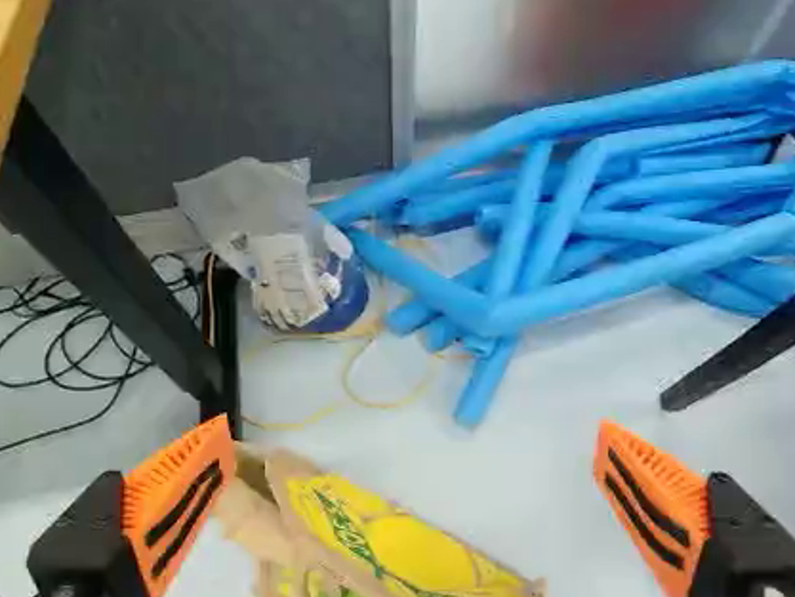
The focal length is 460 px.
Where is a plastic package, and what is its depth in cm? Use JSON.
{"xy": [248, 206], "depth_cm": 77.0}
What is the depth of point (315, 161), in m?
0.981
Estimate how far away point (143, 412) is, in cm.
89.7
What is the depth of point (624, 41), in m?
0.937
